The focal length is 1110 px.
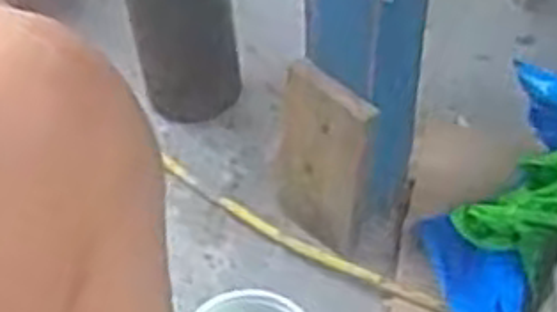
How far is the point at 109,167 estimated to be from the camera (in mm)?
441

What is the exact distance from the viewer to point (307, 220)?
35.83 inches

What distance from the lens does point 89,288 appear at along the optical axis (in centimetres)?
43.7

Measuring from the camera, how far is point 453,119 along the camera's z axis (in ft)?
3.328

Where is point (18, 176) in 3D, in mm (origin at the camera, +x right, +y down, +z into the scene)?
(-94, 8, 416)

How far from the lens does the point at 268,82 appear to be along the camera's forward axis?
3.527 feet

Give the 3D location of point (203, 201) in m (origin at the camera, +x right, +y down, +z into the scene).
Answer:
(-0.064, 0.039, 0.964)

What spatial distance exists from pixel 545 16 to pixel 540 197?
0.410m

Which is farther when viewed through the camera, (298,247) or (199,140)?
(199,140)

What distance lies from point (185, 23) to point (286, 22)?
16.2 cm

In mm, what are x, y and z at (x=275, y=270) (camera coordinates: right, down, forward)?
(-2, 93, 909)

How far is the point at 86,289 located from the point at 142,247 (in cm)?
3.8

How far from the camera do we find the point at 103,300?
44.4cm

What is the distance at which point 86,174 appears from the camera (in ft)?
1.422

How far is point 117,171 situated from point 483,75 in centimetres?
71.1

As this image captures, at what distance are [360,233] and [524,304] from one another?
144 mm

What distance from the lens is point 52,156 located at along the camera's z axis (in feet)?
1.385

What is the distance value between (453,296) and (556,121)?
0.638 ft

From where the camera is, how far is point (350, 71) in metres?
0.865

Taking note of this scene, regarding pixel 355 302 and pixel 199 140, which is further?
pixel 199 140
